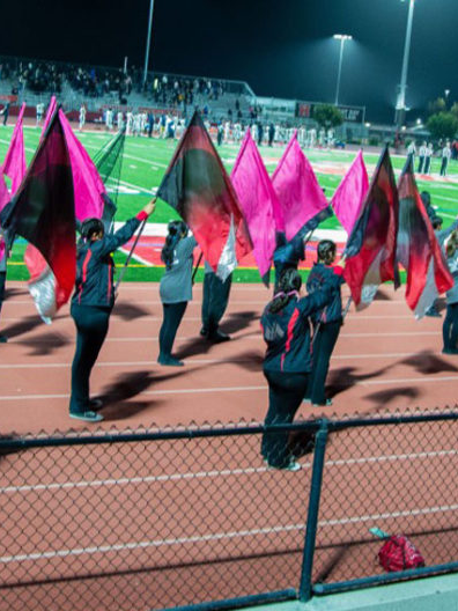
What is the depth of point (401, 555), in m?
6.836
